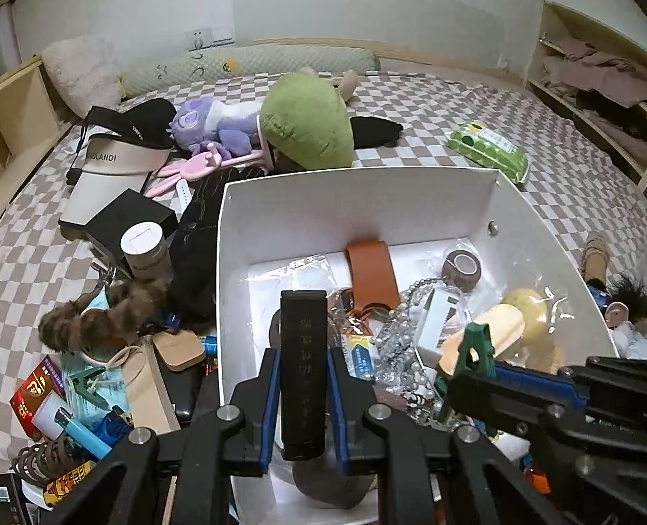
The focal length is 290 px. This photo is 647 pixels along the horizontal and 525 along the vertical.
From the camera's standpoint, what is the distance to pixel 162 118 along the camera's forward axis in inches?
16.26

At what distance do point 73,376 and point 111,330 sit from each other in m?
0.056

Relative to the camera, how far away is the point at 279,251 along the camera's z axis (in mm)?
302

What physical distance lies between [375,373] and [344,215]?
0.158 meters

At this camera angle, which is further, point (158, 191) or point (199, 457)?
point (158, 191)

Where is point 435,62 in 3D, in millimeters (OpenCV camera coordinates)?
(464, -808, 907)

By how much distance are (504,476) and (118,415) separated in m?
0.232

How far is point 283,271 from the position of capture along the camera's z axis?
0.996 ft

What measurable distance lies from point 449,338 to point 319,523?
16.1 centimetres

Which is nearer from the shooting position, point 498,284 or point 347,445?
point 347,445

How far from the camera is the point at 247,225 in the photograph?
26.7 cm

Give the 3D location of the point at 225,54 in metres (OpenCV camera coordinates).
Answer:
(-0.286, -0.661, 0.703)

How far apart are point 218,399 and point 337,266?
0.183m

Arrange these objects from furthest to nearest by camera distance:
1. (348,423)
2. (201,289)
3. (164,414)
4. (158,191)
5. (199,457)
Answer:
(158,191)
(201,289)
(164,414)
(348,423)
(199,457)

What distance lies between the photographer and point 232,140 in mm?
433

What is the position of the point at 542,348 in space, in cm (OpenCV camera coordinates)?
(20.5, 7.4, 20.5)

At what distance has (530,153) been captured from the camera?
1.862ft

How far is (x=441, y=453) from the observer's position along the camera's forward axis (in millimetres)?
64

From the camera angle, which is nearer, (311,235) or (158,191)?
(311,235)

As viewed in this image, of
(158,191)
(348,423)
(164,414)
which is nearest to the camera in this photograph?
(348,423)

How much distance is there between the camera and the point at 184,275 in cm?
25.9

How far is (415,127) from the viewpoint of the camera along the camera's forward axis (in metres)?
0.564

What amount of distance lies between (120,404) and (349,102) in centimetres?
73.3
